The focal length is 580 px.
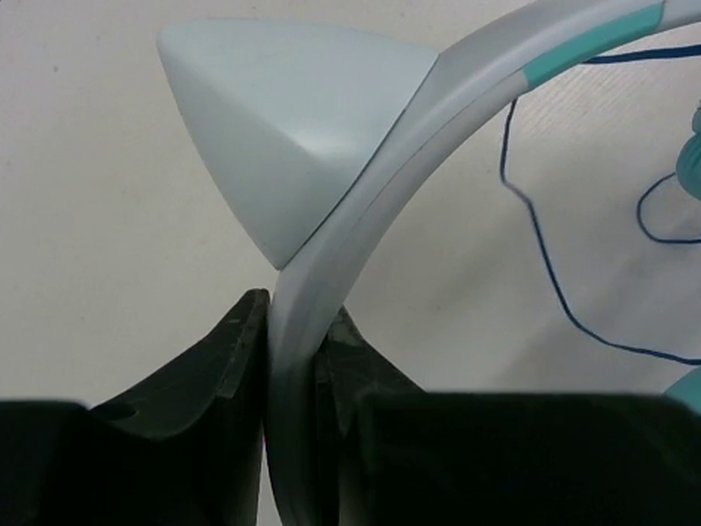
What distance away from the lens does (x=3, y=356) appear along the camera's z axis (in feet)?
1.559

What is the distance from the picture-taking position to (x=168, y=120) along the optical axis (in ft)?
1.342

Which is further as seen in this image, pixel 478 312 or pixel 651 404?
pixel 478 312

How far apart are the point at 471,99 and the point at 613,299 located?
0.312 metres

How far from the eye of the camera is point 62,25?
1.362 feet

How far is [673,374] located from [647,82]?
0.176m

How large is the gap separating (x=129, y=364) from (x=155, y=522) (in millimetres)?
427

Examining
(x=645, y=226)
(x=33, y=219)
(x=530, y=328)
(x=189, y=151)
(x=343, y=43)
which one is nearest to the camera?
(x=343, y=43)

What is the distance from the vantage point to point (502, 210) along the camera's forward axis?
0.370 meters

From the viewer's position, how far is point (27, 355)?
0.469 metres

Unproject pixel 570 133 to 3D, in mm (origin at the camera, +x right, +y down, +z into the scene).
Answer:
(133, -79, 354)

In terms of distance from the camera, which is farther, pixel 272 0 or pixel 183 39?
pixel 272 0

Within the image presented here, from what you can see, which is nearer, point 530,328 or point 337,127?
point 337,127

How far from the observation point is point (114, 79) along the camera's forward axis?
1.355 ft

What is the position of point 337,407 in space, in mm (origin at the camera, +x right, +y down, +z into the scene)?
(-2, 19, 77)

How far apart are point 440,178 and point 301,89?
0.288 m

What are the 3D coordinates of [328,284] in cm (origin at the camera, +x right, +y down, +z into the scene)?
(-0.4, 0.4, 10.1)

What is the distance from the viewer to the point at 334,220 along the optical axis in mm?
98

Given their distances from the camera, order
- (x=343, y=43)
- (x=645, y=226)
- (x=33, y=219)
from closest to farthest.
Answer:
(x=343, y=43)
(x=645, y=226)
(x=33, y=219)

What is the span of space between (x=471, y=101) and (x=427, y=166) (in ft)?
0.040

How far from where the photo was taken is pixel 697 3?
89 mm

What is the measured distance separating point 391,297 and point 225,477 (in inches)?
12.53

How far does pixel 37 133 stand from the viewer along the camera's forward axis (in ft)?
1.425
